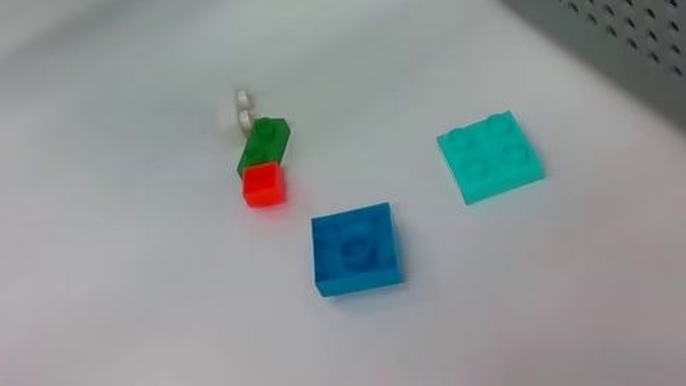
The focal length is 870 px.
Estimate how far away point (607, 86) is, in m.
0.362
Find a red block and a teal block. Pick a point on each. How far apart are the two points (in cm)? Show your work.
Red block: at (263, 181), depth ≈ 37.9 cm
Teal block: at (490, 155), depth ≈ 34.6 cm
Difference across the image ≈ 9.0 cm
Depth difference = 37.9 − 34.6 = 3.3 cm
Straight-line distance = √(difference across the image² + depth difference²) = √(9.0² + 3.3²) = 9.6 cm
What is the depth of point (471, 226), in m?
0.337
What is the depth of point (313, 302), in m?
0.339
